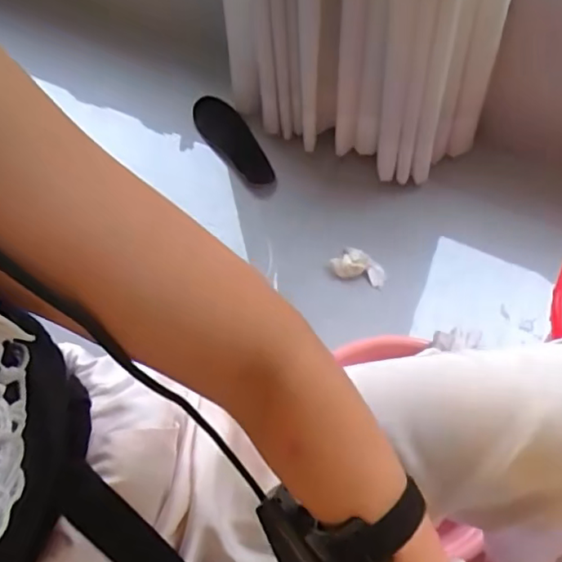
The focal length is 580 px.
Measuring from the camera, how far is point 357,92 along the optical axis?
1.007 m

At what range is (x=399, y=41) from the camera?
86.5cm

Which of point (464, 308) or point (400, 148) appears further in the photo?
point (400, 148)

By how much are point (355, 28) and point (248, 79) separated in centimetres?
27.8

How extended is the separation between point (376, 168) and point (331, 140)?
0.415 feet

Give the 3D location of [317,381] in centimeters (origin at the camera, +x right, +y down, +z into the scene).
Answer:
(1.8, 5.1, 28.8)

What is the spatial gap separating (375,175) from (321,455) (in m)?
0.845

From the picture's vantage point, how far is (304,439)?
298 millimetres

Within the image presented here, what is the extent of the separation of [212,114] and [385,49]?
1.336 feet

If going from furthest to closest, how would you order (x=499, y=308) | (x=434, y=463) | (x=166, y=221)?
(x=499, y=308), (x=434, y=463), (x=166, y=221)

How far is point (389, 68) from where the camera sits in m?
0.927

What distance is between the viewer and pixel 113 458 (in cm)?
39.0

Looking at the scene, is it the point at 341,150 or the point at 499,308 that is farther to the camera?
the point at 341,150

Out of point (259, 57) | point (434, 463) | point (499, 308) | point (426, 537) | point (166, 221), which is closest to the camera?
point (166, 221)

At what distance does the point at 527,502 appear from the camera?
1.429 ft

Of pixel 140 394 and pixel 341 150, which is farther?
pixel 341 150

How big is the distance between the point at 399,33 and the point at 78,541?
77.4 cm

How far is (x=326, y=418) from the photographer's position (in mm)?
289

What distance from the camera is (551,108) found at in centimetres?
100.1

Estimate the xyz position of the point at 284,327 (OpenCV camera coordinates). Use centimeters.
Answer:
(0.2, 2.3, 28.1)

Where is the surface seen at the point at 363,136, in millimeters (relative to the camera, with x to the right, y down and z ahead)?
(155, -269, 1081)

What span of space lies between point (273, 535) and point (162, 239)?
210 mm

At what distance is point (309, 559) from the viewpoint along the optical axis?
0.344 metres
